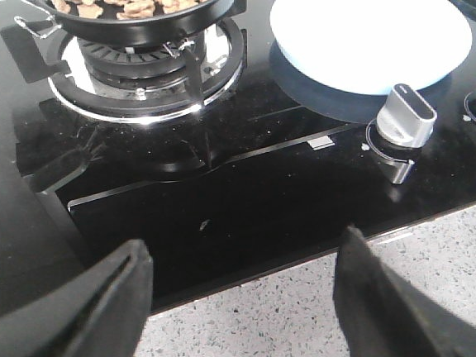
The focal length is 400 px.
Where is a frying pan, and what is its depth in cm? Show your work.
Location: (145, 32)
Edges: (17, 23), (213, 23)
Size in pixels = 213 - 17 = 196 px
Real size ≈ 14.5 cm
Distance from the camera = focal length · real size / size in pixels = 400 · 14.5 / 196 = 29.6 cm
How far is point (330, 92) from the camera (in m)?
0.360
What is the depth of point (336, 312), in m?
0.115
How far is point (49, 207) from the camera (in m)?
0.285
